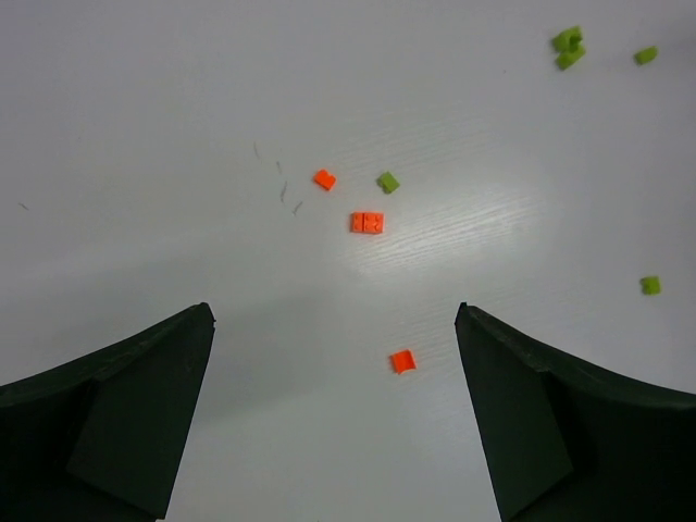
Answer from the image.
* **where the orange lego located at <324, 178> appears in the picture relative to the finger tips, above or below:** Above.
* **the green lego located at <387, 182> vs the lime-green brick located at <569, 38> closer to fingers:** The green lego.
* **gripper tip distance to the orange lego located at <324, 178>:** 21.5 centimeters.
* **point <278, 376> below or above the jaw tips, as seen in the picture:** Below.
